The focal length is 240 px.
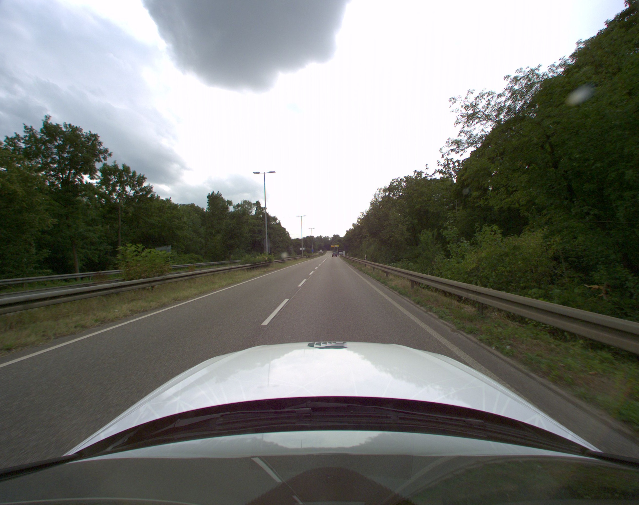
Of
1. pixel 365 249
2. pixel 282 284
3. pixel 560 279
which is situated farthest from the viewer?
pixel 365 249

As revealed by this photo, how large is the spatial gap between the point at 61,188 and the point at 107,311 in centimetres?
3282

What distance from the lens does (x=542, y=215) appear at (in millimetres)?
6983

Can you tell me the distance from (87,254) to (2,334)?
109 feet

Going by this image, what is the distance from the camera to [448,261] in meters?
13.0

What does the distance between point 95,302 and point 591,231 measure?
43.3 feet

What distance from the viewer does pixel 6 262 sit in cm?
1676

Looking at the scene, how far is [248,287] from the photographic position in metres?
11.2

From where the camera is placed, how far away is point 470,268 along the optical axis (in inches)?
387

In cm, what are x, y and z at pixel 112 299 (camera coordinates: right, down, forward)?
(-620, 140, 700)

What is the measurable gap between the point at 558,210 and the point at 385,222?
18.7m

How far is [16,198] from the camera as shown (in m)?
15.8

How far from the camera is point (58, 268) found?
100 ft

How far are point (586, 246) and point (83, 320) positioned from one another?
44.3 ft

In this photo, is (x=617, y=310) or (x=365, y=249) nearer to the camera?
(x=617, y=310)

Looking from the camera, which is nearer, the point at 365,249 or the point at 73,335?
the point at 73,335

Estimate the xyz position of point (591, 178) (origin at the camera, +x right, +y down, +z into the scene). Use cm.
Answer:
(647, -173, 577)

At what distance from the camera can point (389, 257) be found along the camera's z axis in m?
27.5

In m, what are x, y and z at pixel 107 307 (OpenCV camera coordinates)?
(-5.91, 1.51, 6.51)

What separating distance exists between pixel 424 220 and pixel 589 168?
2594cm

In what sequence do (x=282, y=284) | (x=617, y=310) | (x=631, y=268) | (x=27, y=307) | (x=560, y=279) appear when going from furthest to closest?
(x=282, y=284) → (x=560, y=279) → (x=631, y=268) → (x=617, y=310) → (x=27, y=307)

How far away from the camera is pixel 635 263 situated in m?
6.12

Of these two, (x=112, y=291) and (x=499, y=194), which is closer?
(x=112, y=291)
